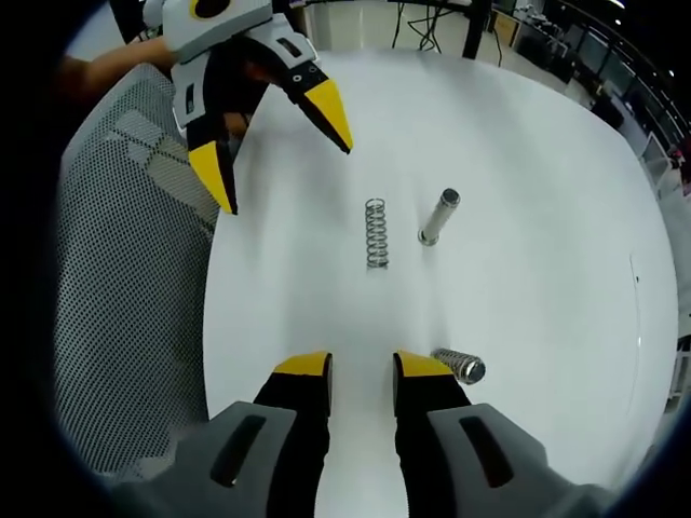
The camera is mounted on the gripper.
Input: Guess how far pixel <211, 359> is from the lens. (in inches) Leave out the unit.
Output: 5.9
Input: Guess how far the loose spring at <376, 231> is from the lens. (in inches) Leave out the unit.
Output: 7.0
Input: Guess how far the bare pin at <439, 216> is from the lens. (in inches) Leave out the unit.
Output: 5.3
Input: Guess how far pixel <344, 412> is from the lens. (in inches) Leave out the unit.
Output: 5.3
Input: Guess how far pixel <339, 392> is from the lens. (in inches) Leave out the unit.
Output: 5.5
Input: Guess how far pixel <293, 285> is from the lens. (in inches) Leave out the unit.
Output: 6.6
